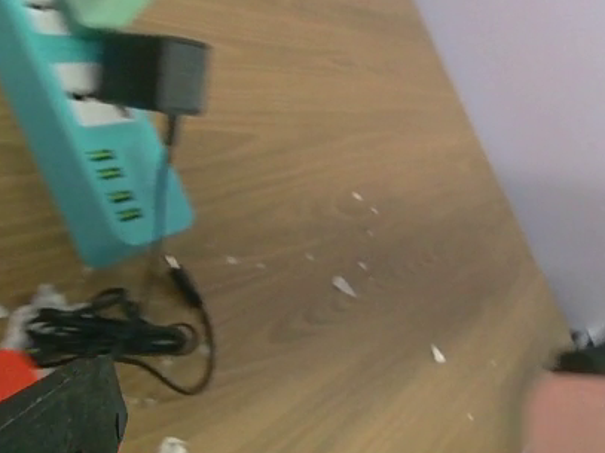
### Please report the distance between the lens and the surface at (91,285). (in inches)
11.5 inches.

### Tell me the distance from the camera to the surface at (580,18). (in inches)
27.5 inches.

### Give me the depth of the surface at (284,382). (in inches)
14.0 inches.

